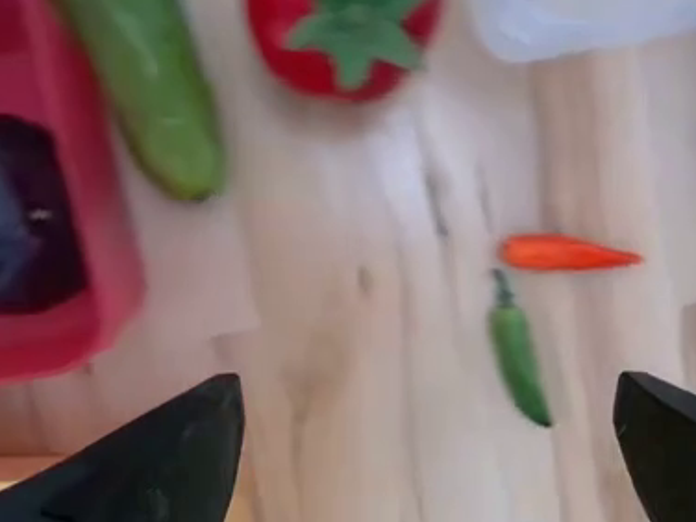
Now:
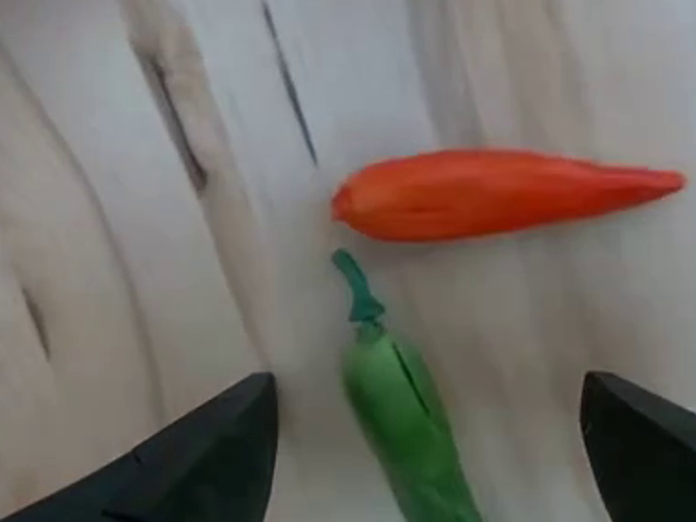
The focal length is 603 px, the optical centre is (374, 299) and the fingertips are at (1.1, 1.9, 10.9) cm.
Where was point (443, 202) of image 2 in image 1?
[540, 254]
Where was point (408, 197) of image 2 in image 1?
[526, 250]
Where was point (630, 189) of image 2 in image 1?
[618, 260]
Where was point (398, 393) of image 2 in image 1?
[516, 329]
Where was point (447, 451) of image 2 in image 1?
[532, 357]
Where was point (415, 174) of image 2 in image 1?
[530, 242]
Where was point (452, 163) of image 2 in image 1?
[546, 239]
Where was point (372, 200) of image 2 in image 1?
[511, 250]
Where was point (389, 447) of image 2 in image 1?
[506, 351]
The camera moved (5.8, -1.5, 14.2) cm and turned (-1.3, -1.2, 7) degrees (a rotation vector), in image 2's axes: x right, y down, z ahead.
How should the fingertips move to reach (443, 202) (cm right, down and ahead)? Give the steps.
Same point in image 1: (540, 254)
Lens distortion: small
Corrected for the turn = (540, 254) rotated by (1.3, 1.2, -7) degrees = (546, 219)
Parallax in x = 546 - 443 = 103 px
Pixels from centre = 546 - 374 = 172 px
Depth = (focal length × move right - pixels from centre × move ahead) / parallax = (603 × 5.8 - 172 × 14.2) / 103 = (3497.4 - 2442.4) / 103 = 1055 / 103 = 10.2 cm
Right of the camera = (x - centre x) × depth / focal length = (443 - 374) × 10.2 / 603 = 1.2 cm
Down from the camera = (y - centre y) × depth / focal length = (202 - 299) × 10.2 / 603 = -1.6 cm
From the fingertips = (right, down, depth) - fingertips = (1.2, -1.6, 10.2) - (1.1, 1.9, 10.9) = (0.1, -3.5, -0.7) cm
Would the fingertips close on that exact spot? no
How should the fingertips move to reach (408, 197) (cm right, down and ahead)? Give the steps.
Same point in image 1: (526, 250)
Lens distortion: small
Corrected for the turn = (526, 250) rotated by (1.3, 1.2, -7) degrees = (532, 217)
Parallax in x = 532 - 408 = 124 px
Pixels from centre = 532 - 374 = 158 px
Depth = (focal length × move right - pixels from centre × move ahead) / parallax = (603 × 5.8 - 158 × 14.2) / 124 = (3497.4 - 2243.6) / 124 = 1253.8 / 124 = 10.1 cm
Right of the camera = (x - centre x) × depth / focal length = (408 - 374) × 10.1 / 603 = 0.6 cm
Down from the camera = (y - centre y) × depth / focal length = (197 - 299) × 10.1 / 603 = -1.7 cm
From the fingertips = (right, down, depth) - fingertips = (0.6, -1.7, 10.1) - (1.1, 1.9, 10.9) = (-0.5, -3.6, -0.8) cm
Would the fingertips close on that exact spot? no
